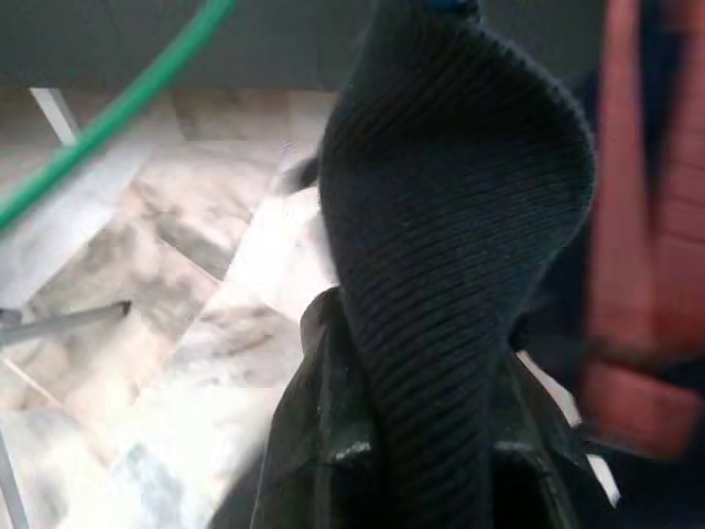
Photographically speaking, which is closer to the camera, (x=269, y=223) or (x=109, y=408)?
(x=109, y=408)

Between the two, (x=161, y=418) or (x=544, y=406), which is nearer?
(x=544, y=406)

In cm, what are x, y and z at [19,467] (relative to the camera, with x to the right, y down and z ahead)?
(-51.0, 30.5, 67.9)

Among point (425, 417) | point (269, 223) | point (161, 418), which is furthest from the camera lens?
point (269, 223)

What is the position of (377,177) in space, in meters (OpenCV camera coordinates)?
(0.003, -0.013, 0.067)

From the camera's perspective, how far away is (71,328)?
0.799 metres

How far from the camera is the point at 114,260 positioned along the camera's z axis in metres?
0.879

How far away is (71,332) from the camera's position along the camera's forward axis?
31.47 inches

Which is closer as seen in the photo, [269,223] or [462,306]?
[462,306]

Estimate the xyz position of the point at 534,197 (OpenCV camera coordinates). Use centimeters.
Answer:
(2.5, -1.0, 6.4)

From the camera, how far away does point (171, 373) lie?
0.763 m

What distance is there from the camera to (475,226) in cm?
6.0

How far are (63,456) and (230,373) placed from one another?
0.272 metres

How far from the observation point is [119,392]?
29.27 inches

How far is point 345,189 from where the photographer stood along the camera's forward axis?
0.070 meters

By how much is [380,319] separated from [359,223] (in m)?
0.015

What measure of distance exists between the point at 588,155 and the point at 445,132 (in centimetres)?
2.1

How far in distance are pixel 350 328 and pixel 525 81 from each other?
0.138 feet

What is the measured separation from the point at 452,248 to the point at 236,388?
29.67 inches

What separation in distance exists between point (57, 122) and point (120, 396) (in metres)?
0.657

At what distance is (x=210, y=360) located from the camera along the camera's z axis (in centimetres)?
77.6

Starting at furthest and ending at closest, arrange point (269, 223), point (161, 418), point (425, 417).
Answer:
point (269, 223)
point (161, 418)
point (425, 417)

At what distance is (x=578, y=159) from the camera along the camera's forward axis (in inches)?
2.54
